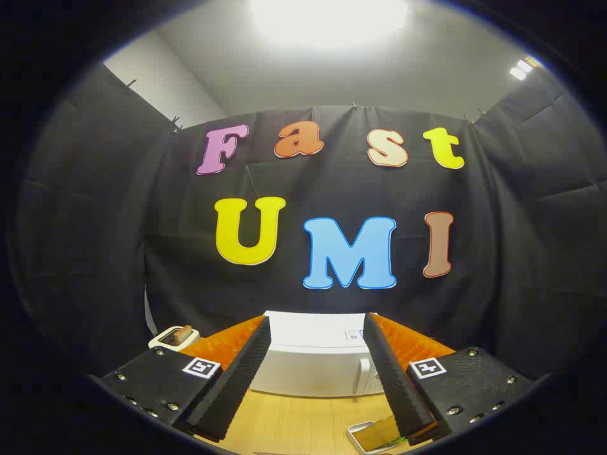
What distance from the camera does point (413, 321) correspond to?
67.0 cm

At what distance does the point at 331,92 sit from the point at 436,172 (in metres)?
1.746

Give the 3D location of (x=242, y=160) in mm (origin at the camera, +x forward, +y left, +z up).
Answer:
(892, 288, 356)

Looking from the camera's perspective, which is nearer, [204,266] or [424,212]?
[424,212]

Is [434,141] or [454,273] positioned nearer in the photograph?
[454,273]

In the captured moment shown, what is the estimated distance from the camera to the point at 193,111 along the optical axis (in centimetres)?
155.8

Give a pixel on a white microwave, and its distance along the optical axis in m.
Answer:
(315, 356), 0.402 m

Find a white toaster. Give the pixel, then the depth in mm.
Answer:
[174,337], 463 mm

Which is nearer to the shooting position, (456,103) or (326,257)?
(326,257)

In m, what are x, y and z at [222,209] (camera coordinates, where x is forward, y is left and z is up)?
(0.838, 0.345, 0.090)

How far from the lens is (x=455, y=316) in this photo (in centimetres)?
63.7

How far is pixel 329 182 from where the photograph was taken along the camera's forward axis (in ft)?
2.641

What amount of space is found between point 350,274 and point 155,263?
36.31 inches

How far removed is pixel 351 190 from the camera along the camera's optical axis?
2.565 ft

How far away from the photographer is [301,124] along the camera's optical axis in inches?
35.31

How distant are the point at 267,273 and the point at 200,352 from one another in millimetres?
701

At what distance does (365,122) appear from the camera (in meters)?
0.855

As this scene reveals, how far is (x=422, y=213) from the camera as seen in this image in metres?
0.717

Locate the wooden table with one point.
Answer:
(302, 424)

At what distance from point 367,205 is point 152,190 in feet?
3.581
